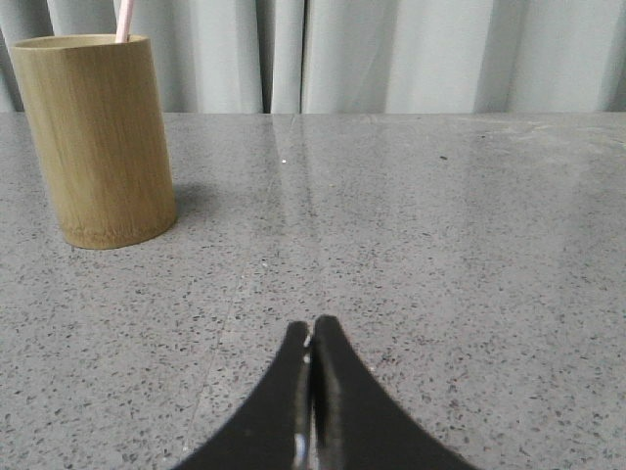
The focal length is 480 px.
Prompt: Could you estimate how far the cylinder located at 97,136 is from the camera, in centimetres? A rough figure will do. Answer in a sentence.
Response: The cylinder located at 97,136 appears at a camera distance of 29 centimetres.

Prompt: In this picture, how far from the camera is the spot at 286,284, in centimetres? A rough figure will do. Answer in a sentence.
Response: The spot at 286,284 is at a depth of 29 centimetres.

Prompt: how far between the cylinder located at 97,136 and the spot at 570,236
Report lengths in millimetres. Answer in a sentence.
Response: The straight-line distance between the cylinder located at 97,136 and the spot at 570,236 is 316 millimetres.

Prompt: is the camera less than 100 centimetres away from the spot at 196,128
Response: yes

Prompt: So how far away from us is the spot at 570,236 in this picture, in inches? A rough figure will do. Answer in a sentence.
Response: Looking through the camera, the spot at 570,236 is about 13 inches away.

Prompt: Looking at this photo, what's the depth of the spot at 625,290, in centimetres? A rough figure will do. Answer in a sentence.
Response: Seen from the camera, the spot at 625,290 lies at a depth of 28 centimetres.

